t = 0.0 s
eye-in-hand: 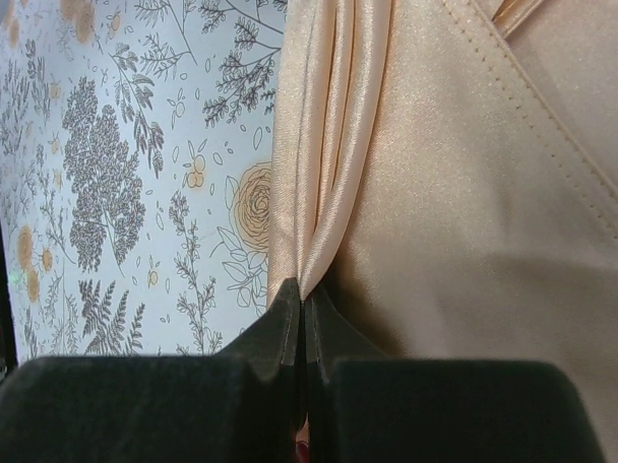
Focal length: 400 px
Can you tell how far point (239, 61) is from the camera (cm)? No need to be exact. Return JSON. {"estimate_cm": 19}
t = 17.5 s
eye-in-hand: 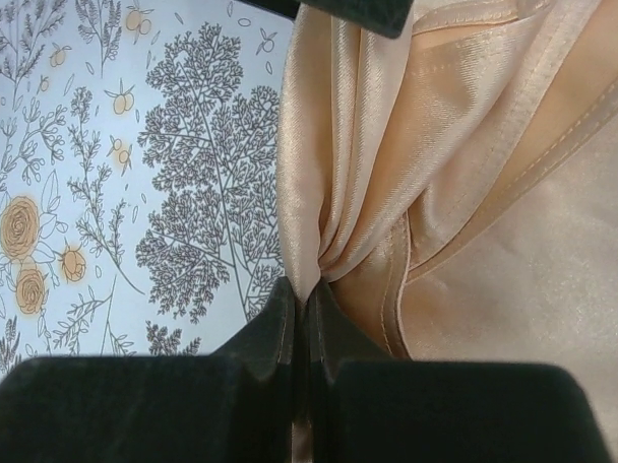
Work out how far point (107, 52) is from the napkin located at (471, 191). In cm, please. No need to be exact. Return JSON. {"estimate_cm": 21}
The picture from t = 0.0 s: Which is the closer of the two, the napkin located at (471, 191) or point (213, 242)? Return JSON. {"estimate": "napkin located at (471, 191)"}
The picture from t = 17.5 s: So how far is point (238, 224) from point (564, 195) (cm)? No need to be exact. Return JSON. {"estimate_cm": 12}
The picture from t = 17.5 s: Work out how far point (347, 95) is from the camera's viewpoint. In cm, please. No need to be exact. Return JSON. {"estimate_cm": 13}
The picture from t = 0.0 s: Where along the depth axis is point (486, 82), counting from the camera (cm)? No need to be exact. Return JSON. {"estimate_cm": 11}
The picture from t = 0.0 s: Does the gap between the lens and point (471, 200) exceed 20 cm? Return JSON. {"estimate": false}
